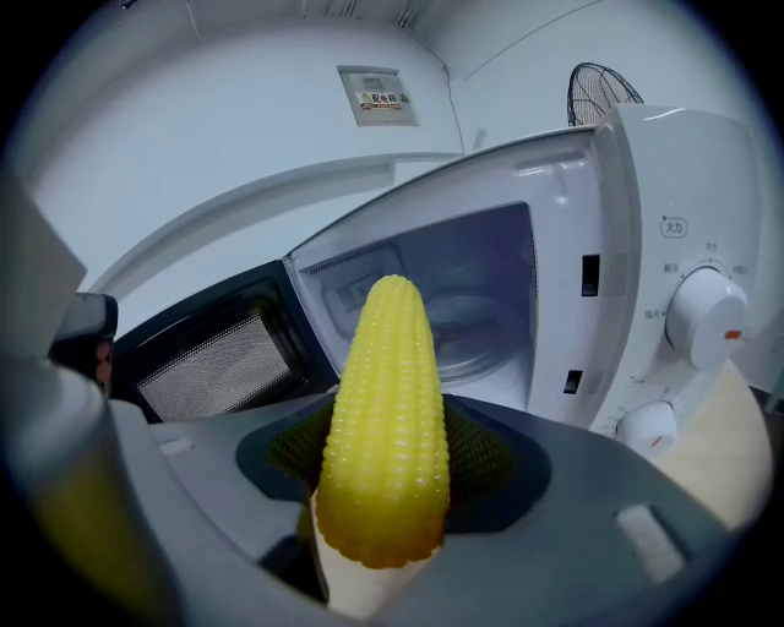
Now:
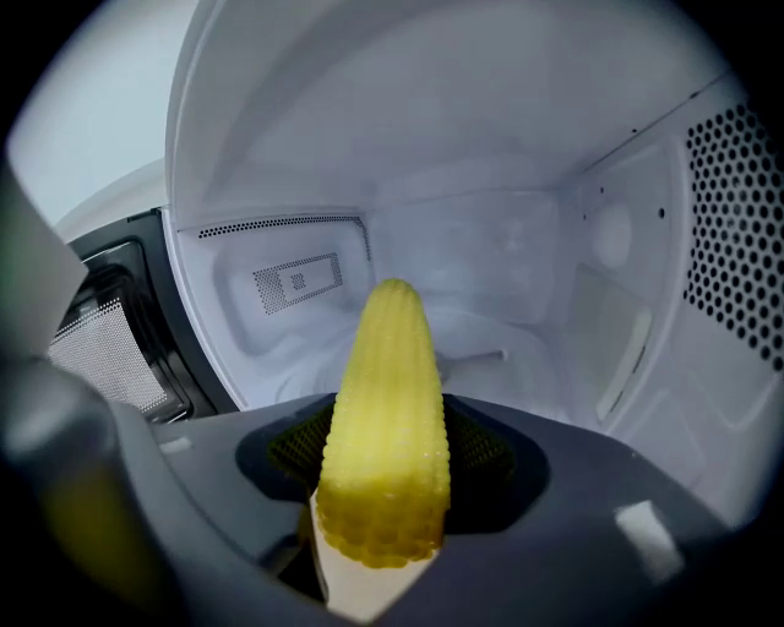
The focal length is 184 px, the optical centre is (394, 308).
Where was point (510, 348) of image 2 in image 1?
[499, 315]
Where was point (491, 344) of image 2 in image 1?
[489, 313]
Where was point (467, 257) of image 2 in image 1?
[470, 259]
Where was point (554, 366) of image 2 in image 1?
[527, 321]
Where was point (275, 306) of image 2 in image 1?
[350, 308]
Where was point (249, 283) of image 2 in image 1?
[335, 296]
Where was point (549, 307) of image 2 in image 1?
[529, 285]
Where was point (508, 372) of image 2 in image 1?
[497, 327]
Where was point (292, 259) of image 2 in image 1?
[355, 277]
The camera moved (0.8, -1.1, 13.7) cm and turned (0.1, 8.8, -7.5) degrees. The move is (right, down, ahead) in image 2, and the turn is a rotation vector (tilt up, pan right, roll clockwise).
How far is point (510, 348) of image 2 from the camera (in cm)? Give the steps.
Same point in image 1: (499, 315)
Lens distortion: too large to triangulate
Depth by eye ≈ 18.1 cm
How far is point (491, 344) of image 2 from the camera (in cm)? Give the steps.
Same point in image 1: (489, 313)
Lens distortion: too large to triangulate
Depth by eye ≈ 19.3 cm
